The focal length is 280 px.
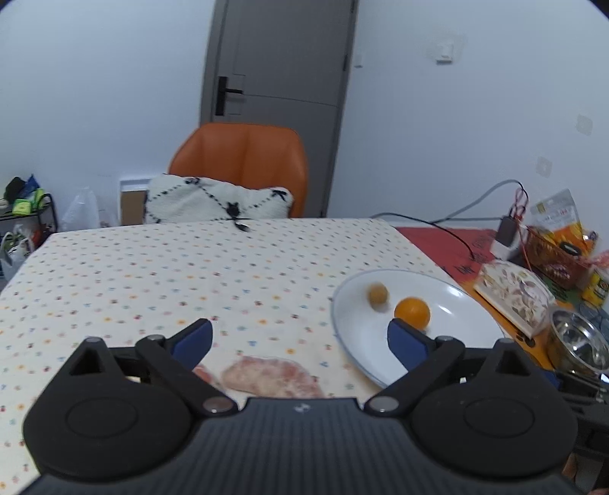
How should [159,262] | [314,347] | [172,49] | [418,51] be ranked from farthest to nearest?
[172,49] → [418,51] → [159,262] → [314,347]

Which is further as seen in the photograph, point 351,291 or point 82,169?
point 82,169

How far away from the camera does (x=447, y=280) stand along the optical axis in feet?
1.352

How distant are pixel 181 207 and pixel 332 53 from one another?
1.392m

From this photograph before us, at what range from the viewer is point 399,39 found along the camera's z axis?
103.9cm

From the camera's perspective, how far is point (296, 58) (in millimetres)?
1384

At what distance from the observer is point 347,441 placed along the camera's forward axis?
48 mm

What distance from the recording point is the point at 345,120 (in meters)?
1.626

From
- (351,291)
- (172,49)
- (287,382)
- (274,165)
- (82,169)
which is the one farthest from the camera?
(82,169)

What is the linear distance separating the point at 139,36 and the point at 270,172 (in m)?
1.229

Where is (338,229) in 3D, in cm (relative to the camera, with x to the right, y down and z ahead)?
(7.1, -4.7, 54.0)

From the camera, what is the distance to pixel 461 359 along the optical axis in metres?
0.082

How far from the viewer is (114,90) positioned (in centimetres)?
111.8

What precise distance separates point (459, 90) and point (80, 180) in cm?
198.3

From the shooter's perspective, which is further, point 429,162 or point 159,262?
point 429,162

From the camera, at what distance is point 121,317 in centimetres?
25.9

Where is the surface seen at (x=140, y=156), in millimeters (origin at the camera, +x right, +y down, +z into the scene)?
(-926, -564, 1368)

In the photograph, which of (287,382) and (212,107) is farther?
(212,107)

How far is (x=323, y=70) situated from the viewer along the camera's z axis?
146.8cm

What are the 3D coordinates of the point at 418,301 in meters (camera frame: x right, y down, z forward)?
(0.125, 0.050, 0.281)

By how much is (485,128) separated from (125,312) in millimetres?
1078

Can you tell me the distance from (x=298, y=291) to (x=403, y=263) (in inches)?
8.06

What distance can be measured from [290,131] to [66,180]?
56.21 inches
